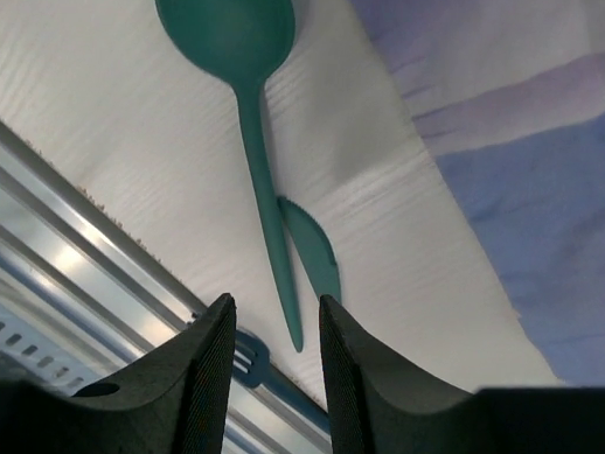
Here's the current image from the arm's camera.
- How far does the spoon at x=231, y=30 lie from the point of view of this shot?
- About 140 millimetres
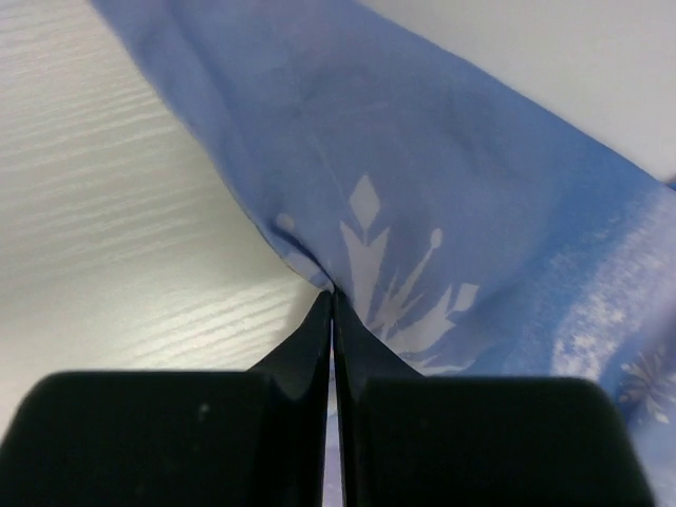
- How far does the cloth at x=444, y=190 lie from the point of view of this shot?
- About 162 millimetres
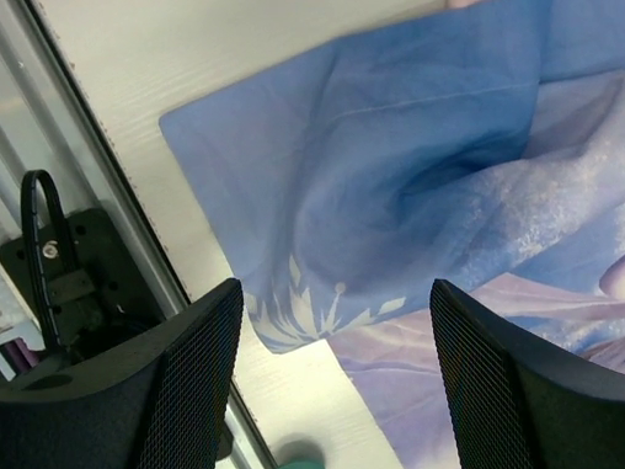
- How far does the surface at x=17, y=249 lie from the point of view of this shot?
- About 310 millimetres
